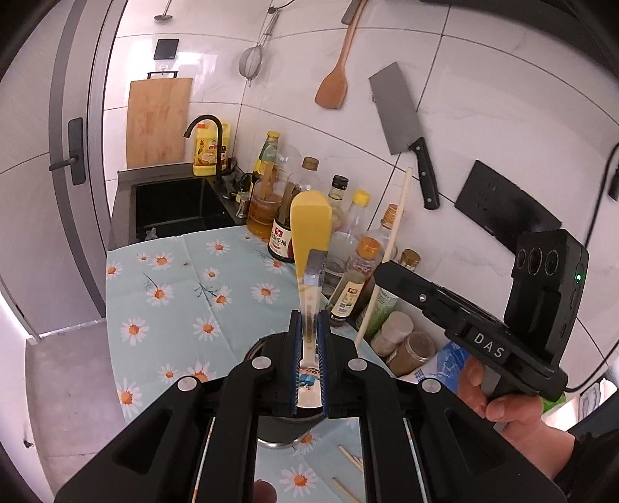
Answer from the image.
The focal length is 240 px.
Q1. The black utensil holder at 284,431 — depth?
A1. Roughly 20.1 cm

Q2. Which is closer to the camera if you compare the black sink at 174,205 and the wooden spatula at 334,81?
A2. The wooden spatula

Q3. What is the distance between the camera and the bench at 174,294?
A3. Roughly 42.6 cm

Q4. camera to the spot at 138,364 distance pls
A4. Roughly 28.9 cm

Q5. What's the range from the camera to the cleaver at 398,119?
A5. Roughly 35.9 cm

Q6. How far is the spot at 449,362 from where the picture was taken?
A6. Roughly 33.8 cm

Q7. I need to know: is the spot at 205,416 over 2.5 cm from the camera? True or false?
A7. True

